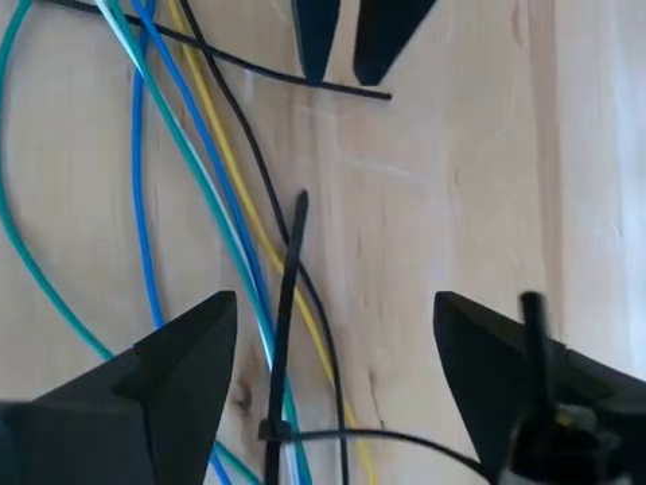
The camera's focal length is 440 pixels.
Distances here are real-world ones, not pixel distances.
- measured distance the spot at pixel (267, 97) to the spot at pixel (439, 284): 9.3 centimetres
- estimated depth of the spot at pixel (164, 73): 13.7 centimetres
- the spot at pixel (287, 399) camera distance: 14.7 centimetres
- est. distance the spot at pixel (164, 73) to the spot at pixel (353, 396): 12.7 centimetres
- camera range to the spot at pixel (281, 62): 15.0 centimetres
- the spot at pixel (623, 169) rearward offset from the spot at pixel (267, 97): 5.1 centimetres
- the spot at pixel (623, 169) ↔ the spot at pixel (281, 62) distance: 15.9 centimetres
